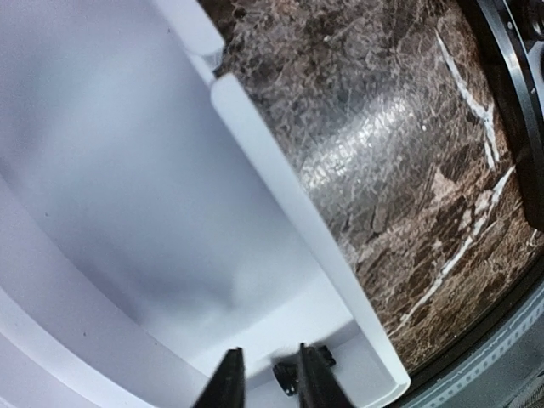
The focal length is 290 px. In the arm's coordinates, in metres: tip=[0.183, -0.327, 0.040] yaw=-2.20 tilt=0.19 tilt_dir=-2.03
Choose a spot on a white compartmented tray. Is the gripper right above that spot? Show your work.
White compartmented tray: at (165, 241)
Spot straight below the gripper: (260, 316)
Gap right in the image ~ -0.032 m
Gap up in the image ~ 0.039 m
Image right, in the arm's axes = (cos(yaw), sin(yaw)) = (cos(-2.20), sin(-2.20)) = (-0.589, -0.808)
Image up, in the arm's axes = (-sin(yaw), cos(yaw)) = (0.808, -0.589)
Move = gap right * image right + gap up * image up = -0.032 * (-0.589, -0.808) + 0.039 * (0.808, -0.589) = (0.050, 0.003) m
Goal = tip + move = (0.183, -0.327) + (0.050, 0.003) = (0.233, -0.324) m
Distance to move = sqrt(0.050**2 + 0.003**2) = 0.050 m
Lined up (within 0.02 m)? 0.050 >= 0.02, so no
